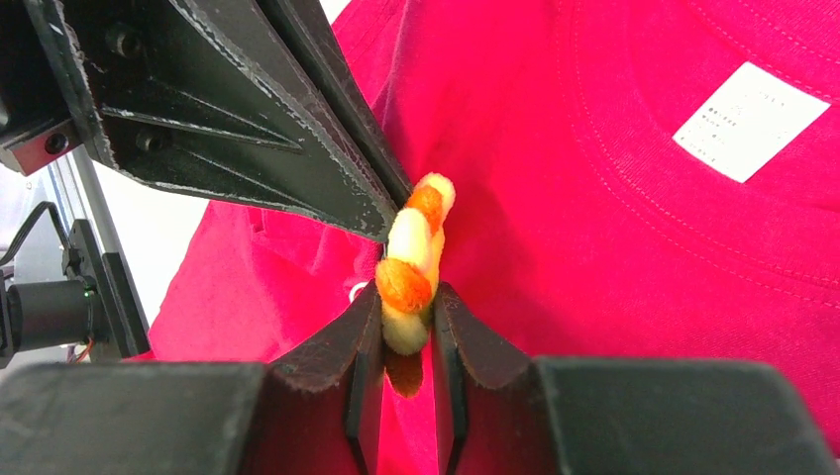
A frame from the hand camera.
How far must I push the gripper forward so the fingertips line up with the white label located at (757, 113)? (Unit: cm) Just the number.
2.6

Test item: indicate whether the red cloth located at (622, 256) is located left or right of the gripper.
right

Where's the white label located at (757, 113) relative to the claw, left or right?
right

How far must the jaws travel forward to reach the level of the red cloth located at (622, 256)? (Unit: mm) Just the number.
6

